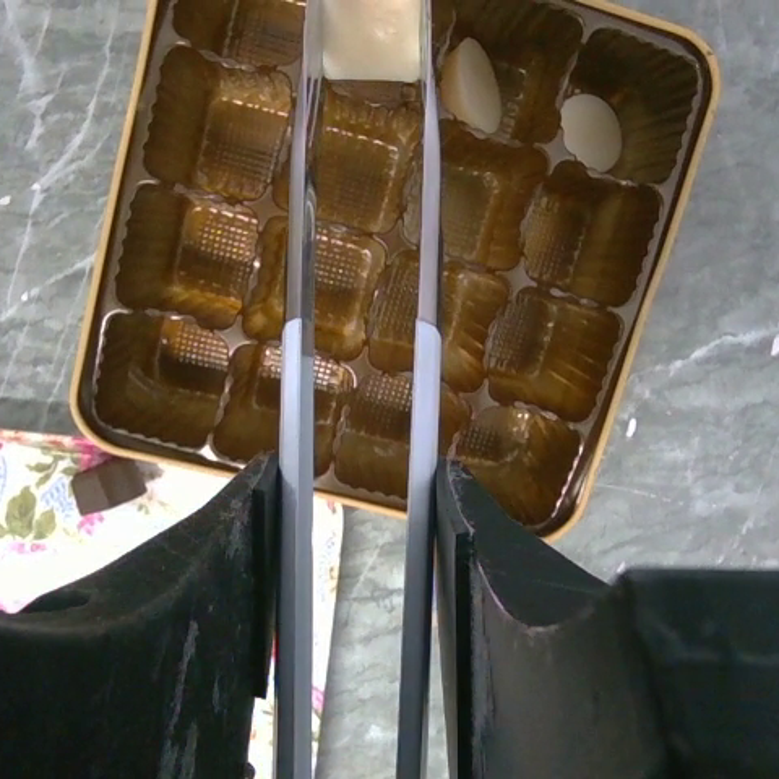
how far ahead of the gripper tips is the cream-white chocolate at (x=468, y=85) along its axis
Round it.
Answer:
approximately 15 cm
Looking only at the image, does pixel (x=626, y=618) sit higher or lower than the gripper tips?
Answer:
lower
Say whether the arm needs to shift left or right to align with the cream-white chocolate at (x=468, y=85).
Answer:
right
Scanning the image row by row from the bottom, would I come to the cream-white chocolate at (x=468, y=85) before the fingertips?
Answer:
no
